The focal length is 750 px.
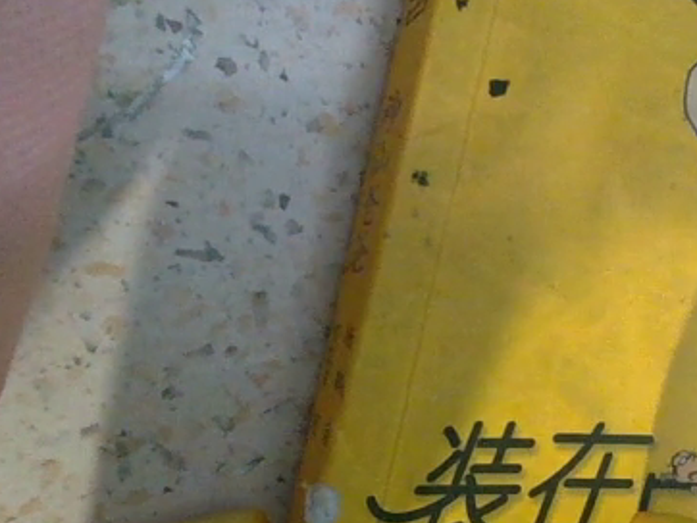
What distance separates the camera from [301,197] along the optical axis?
0.318 feet

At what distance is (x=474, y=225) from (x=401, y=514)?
3.5cm

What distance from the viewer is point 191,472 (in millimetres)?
92

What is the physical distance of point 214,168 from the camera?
9.2cm

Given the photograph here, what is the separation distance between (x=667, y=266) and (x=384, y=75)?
0.147ft

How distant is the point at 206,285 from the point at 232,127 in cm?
1.9

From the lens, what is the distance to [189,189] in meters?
0.091

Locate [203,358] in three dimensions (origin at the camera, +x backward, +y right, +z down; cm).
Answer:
(-9.2, -1.7, 1.2)

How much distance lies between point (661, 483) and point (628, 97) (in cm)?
5.0

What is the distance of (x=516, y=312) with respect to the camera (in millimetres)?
90

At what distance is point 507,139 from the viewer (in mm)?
92

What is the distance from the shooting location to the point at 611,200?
92 millimetres

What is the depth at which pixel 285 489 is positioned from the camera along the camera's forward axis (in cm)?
9.7

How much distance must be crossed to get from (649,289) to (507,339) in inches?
0.79

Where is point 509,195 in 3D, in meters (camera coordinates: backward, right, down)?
(-0.091, 0.020, -0.008)

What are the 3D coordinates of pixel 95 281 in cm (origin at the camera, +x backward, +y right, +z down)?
(-8.7, -2.8, 0.2)

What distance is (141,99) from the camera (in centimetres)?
8.9

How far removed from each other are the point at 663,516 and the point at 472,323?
0.032 meters
